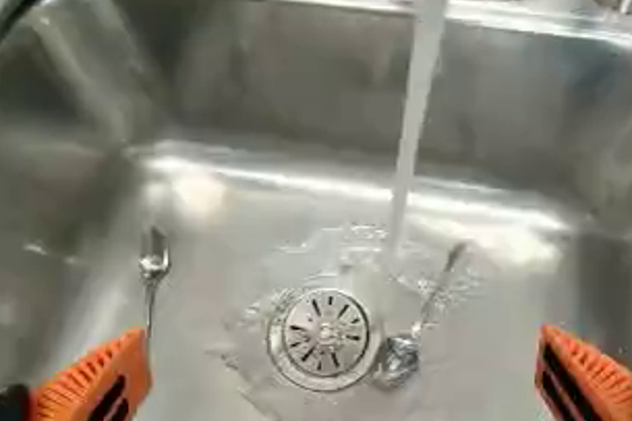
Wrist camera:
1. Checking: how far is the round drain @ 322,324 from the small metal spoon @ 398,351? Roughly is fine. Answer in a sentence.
It's about 8 cm.
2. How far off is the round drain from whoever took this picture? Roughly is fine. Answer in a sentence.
I'd say 50 cm.
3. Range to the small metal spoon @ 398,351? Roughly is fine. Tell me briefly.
Maybe 48 cm.
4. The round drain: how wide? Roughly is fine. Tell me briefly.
About 10 cm, judging by the image.
